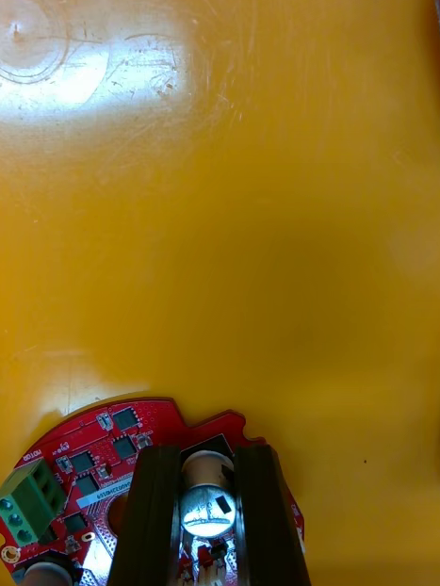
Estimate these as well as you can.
Input: Pixel <134, 340> — depth, in cm? Roughly is fine. Return JSON.
Output: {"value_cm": 10}
Input: Pixel <324, 386> — depth, in cm? Roughly is fine. Return JSON.
Output: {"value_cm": 11}
Input: The silvery cylinder near <207, 510> — depth, in cm? Roughly is fine. Return JSON.
Output: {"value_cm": 9}
Input: The round red circuit board near <97, 451> — depth, in cm? Roughly is fine. Return JSON.
Output: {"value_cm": 11}
